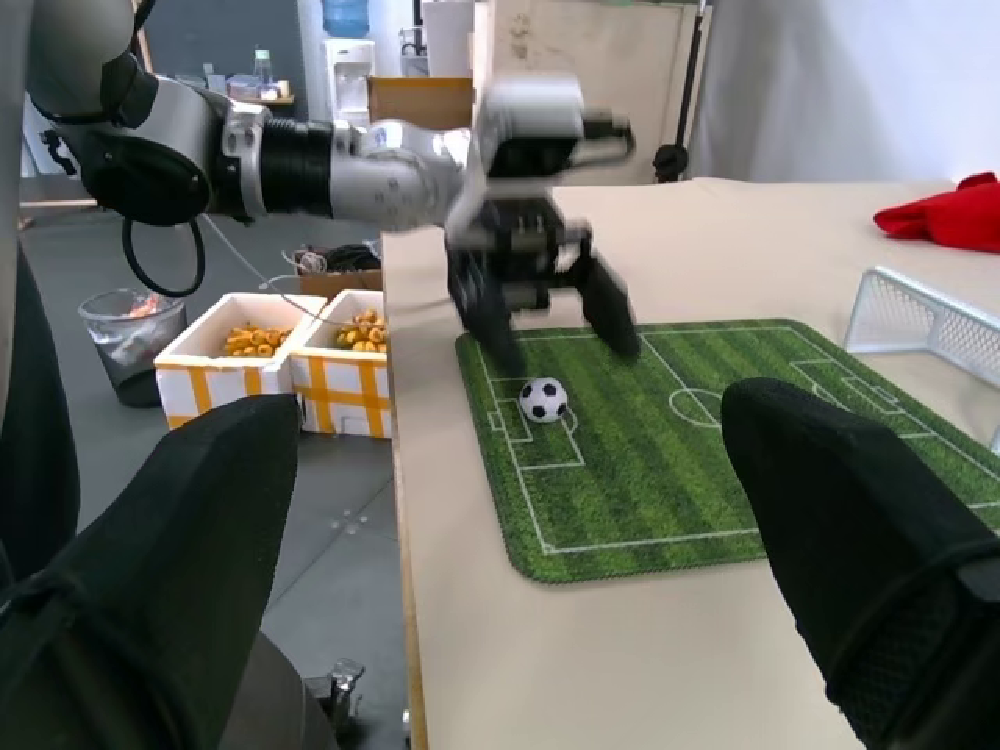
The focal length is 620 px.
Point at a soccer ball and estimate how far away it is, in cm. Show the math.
Position in the image: (542, 399)
Edge pixels: (519, 400), (566, 400)
Apparent size = 566 − 519 = 47 px
True size ≈ 2.2 cm
Depth = focal length × true size ÷ apparent size = 620 × 2.2 ÷ 47 = 29.0 cm
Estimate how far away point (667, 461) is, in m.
0.276
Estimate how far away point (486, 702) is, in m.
0.176
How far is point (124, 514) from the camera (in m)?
0.064
